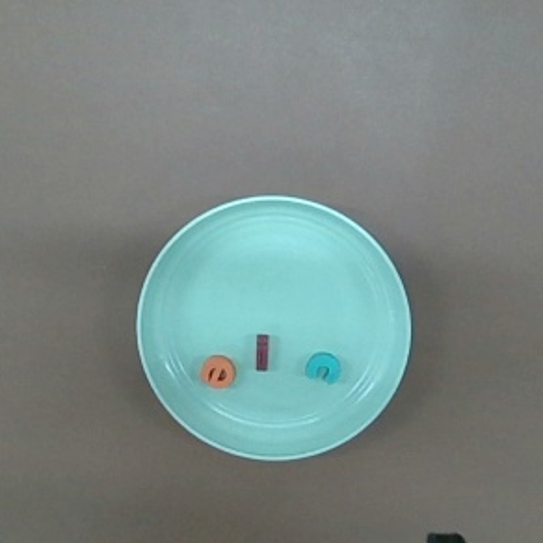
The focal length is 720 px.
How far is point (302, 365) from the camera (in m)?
0.55
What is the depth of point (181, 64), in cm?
50.9
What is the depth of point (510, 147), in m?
0.51
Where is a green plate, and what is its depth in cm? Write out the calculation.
Position in the image: (281, 268)
Opposite edges: (138, 328), (410, 328)
Apparent span = 410 − 138 = 272 px
True span ≈ 19.6 cm
Depth = focal length × true span ÷ apparent span = 720 × 19.6 ÷ 272 = 51.9 cm
